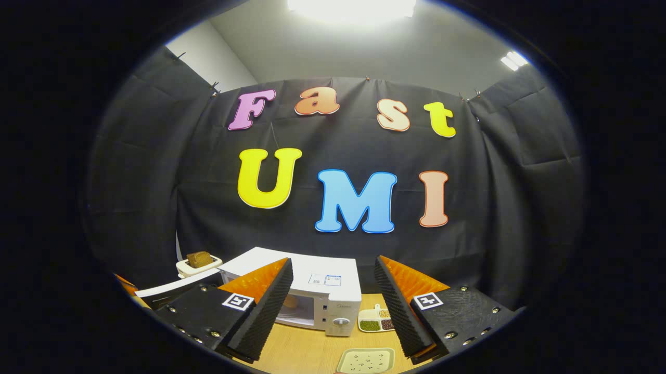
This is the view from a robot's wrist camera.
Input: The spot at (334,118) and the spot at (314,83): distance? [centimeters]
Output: 34.4
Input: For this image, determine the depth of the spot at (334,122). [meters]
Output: 0.728
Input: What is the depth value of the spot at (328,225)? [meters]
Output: 0.669
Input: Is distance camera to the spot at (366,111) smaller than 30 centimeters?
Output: no
